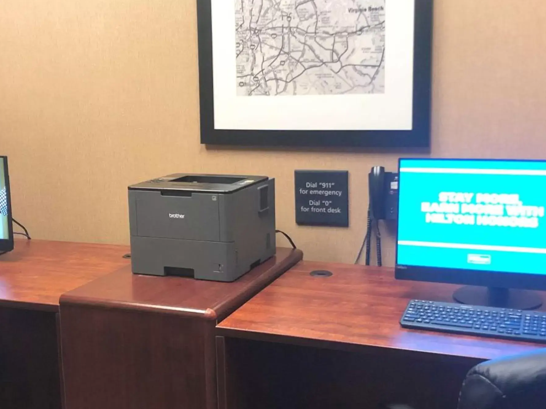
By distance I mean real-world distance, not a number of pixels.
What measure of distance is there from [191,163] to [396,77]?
0.80 m

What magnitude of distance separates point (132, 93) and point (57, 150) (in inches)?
16.2

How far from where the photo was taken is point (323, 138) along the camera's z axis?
239 cm

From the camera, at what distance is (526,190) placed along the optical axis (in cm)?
190

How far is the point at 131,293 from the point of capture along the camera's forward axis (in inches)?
77.0

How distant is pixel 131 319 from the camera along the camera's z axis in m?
1.88

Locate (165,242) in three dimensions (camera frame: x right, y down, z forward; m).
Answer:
(-0.32, 0.11, 2.11)

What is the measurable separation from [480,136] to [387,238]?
448mm

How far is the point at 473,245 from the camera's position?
77.5 inches

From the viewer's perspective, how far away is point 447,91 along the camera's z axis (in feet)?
7.41

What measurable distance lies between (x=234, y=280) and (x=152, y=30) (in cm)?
104

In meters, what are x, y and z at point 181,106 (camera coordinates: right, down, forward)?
(-0.33, -0.36, 2.57)

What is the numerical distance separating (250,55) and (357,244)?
747 mm

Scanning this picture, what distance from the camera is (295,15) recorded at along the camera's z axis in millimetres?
2357

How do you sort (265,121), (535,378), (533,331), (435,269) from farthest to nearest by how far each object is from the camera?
1. (265,121)
2. (435,269)
3. (533,331)
4. (535,378)

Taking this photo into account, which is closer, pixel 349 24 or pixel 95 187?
pixel 349 24

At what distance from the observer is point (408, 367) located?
2295 mm

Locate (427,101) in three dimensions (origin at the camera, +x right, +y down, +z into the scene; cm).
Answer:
(49, -33, 226)

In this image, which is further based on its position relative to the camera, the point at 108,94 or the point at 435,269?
the point at 108,94

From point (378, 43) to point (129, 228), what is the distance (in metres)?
1.02

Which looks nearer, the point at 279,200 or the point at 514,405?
the point at 514,405

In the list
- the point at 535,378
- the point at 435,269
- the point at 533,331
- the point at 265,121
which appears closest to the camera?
the point at 535,378

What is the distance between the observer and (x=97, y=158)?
2713mm
